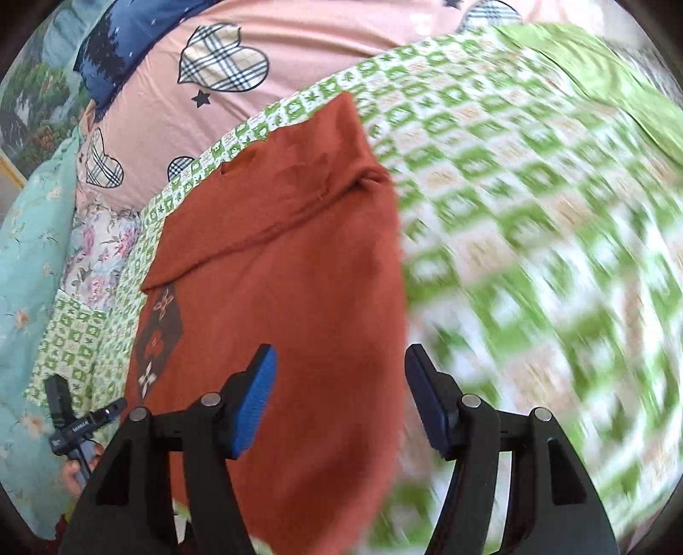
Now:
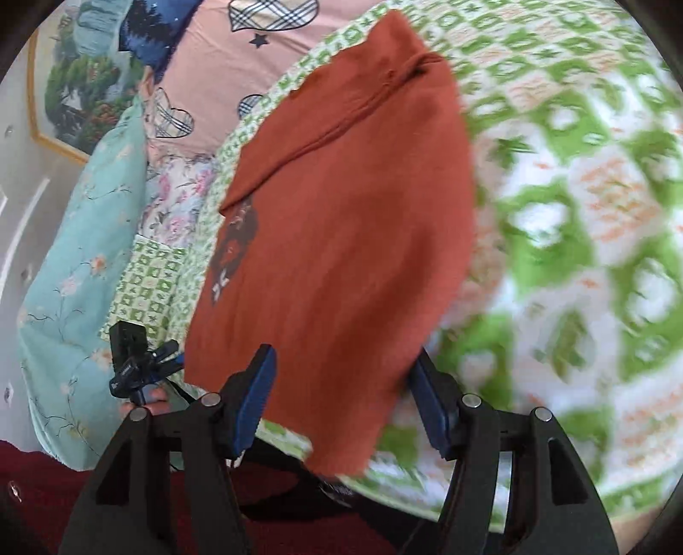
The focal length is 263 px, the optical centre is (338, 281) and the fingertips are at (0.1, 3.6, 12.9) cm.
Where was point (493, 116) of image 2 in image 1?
[434, 279]
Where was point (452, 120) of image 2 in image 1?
[390, 273]
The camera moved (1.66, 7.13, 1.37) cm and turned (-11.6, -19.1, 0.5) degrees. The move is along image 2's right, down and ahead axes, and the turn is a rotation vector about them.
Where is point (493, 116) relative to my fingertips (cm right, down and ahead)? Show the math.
In image 1: (434, 279)
Lens distortion: too large to triangulate
Depth: about 11.8 cm
Right of the camera: about 9.6 cm
Down from the camera: about -10.2 cm
From the fingertips = (right, down, depth) - fingertips = (9.6, -10.2, 11.8) - (0.1, 3.6, 12.9) = (9.5, -13.8, -1.1) cm
Would the fingertips close on that exact spot? no
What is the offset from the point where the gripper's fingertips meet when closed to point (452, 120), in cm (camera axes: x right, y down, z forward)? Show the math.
In image 1: (390, 273)
Lens distortion: too large to triangulate
Depth: about 13.5 cm
Right of the camera: about 7.4 cm
Down from the camera: about -10.4 cm
From the fingertips = (right, down, depth) - fingertips = (7.4, -10.4, 13.5) - (0.1, 3.6, 12.9) = (7.3, -14.0, 0.6) cm
Would the fingertips close on that exact spot? no
